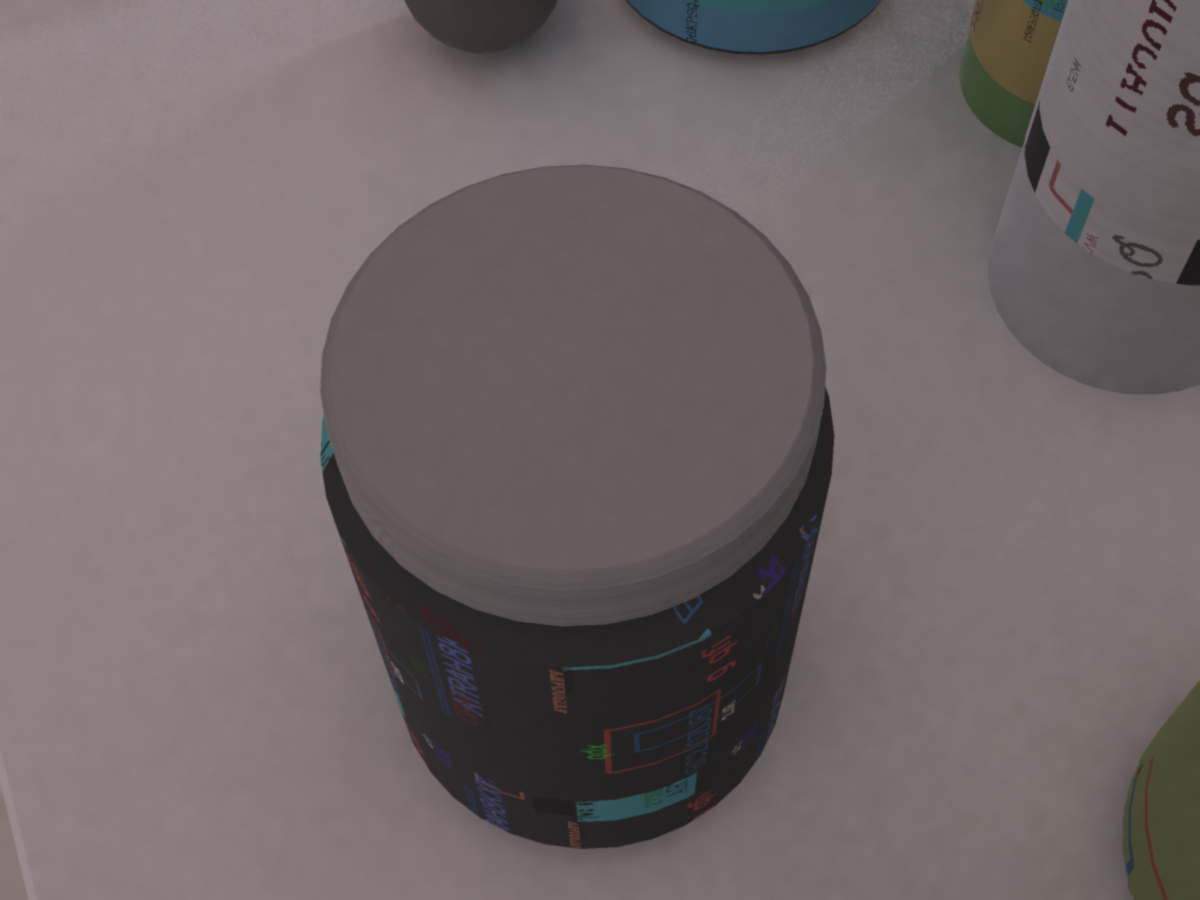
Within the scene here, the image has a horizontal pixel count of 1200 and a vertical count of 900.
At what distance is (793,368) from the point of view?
21.7cm

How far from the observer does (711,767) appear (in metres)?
0.27

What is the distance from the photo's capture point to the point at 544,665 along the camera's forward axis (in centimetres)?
21.7

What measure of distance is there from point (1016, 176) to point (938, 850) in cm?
13.9

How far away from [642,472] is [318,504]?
142 mm

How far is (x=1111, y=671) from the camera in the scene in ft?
1.03

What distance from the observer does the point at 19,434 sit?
345 mm

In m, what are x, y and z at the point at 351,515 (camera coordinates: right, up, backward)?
(-0.035, -0.009, -0.227)

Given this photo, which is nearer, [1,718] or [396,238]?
[396,238]

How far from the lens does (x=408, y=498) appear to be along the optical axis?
0.21m

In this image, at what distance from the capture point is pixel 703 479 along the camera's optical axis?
20.8cm

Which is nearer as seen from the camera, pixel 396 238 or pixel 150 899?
pixel 396 238

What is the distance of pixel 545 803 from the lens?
27.1cm

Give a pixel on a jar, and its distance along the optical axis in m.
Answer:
[580,492], 0.208 m

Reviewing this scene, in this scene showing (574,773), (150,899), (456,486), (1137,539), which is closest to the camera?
(456,486)

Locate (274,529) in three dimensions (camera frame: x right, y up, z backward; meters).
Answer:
(-0.067, -0.016, -0.332)

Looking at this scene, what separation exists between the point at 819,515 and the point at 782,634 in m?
0.03

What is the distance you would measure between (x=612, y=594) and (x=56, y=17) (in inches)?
10.86
